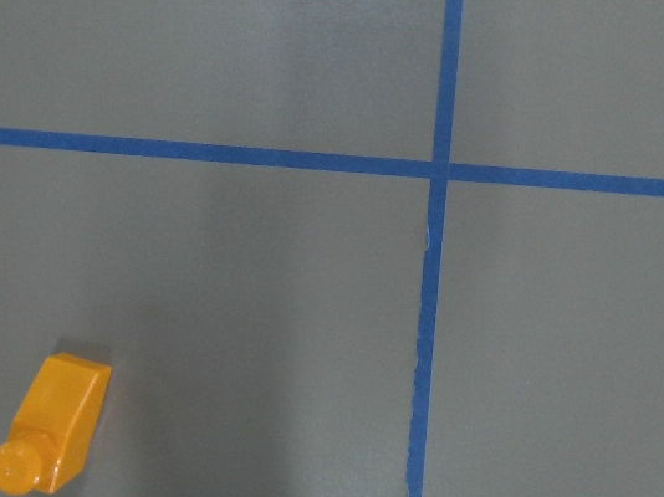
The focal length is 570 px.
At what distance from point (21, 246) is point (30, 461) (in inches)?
4.87

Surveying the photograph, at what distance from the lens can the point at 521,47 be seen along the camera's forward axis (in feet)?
1.108

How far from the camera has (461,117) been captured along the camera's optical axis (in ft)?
1.102

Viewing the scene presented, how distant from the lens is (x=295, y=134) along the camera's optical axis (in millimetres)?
335

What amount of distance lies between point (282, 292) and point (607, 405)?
0.197 metres

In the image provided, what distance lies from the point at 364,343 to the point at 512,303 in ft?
0.289

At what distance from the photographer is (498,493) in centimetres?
32.8

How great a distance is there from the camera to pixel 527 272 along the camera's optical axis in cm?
33.3

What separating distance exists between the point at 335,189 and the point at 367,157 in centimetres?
2.6

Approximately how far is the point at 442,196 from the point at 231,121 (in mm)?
130

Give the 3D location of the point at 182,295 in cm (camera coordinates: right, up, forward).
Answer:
(-8.7, -2.7, 33.1)

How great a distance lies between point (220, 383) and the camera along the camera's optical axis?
0.329 meters

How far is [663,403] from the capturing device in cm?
33.1

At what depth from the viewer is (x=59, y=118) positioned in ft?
1.098

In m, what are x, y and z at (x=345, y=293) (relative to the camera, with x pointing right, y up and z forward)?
(0.008, -0.026, 0.332)

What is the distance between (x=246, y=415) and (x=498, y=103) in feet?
0.759

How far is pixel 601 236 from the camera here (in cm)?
33.4

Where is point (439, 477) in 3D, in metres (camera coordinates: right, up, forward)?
(0.061, -0.131, 0.328)
